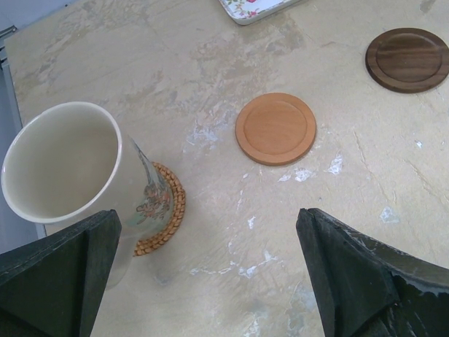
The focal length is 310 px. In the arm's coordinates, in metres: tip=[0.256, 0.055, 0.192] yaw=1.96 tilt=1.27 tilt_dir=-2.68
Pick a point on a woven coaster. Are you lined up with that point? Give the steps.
Woven coaster: pixel (147, 245)
Where the gripper would land if it went straight down: (255, 266)
Error right in the image ≈ -0.113 m
Error up in the image ≈ 0.023 m
Image right, in the arm's axes = (cos(yaw), sin(yaw)) = (cos(1.96), sin(1.96)) = (-0.379, 0.925)
Image up, in the arm's axes = (-sin(yaw), cos(yaw)) = (-0.925, -0.379)
Move = error right × image right + error up × image up = -0.113 × (-0.379, 0.925) + 0.023 × (-0.925, -0.379) = (0.022, -0.113) m
Target = tip + move = (0.256, 0.055) + (0.022, -0.113) = (0.278, -0.058) m
Distance to move = √(0.022² + (-0.113)²) = 0.115 m
Lined up (within 0.02 m)? 0.115 ≥ 0.02, so no
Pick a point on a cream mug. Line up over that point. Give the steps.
Cream mug: pixel (79, 172)
Where the gripper would land if it went straight down: (255, 266)
Error right in the image ≈ -0.151 m
Error up in the image ≈ 0.075 m
Image right, in the arm's axes = (cos(yaw), sin(yaw)) = (cos(1.96), sin(1.96)) = (-0.379, 0.925)
Image up, in the arm's axes = (-sin(yaw), cos(yaw)) = (-0.925, -0.379)
Move = error right × image right + error up × image up = -0.151 × (-0.379, 0.925) + 0.075 × (-0.925, -0.379) = (-0.012, -0.168) m
Target = tip + move = (0.256, 0.055) + (-0.012, -0.168) = (0.244, -0.113) m
Distance to move = √((-0.012)² + (-0.168)²) = 0.168 m
Lined up before the move (within 0.02 m)? 0.168 ≥ 0.02, so no
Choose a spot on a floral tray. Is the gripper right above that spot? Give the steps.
Floral tray: pixel (250, 3)
Where the gripper would land if it went straight down: (255, 266)
Error right in the image ≈ 0.007 m
Error up in the image ≈ 0.349 m
Image right, in the arm's axes = (cos(yaw), sin(yaw)) = (cos(1.96), sin(1.96)) = (-0.379, 0.925)
Image up, in the arm's axes = (-sin(yaw), cos(yaw)) = (-0.925, -0.379)
Move = error right × image right + error up × image up = 0.007 × (-0.379, 0.925) + 0.349 × (-0.925, -0.379) = (-0.325, -0.126) m
Target = tip + move = (0.256, 0.055) + (-0.325, -0.126) = (-0.069, -0.071) m
Distance to move = √((-0.325)² + (-0.126)²) = 0.349 m
Lined up (within 0.02 m)? 0.349 ≥ 0.02, so no
